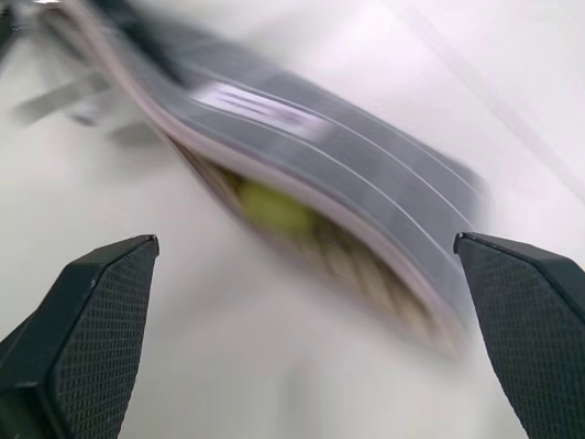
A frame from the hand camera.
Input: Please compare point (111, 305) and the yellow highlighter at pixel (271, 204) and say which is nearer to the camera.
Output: Point (111, 305)
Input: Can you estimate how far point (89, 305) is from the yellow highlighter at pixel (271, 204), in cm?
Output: 10.4 centimeters
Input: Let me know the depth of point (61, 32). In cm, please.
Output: 15.7 centimeters
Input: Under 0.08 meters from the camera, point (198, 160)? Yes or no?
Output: No
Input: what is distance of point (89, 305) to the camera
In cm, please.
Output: 6.5 centimeters
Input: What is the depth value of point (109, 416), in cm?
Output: 7.0 centimeters
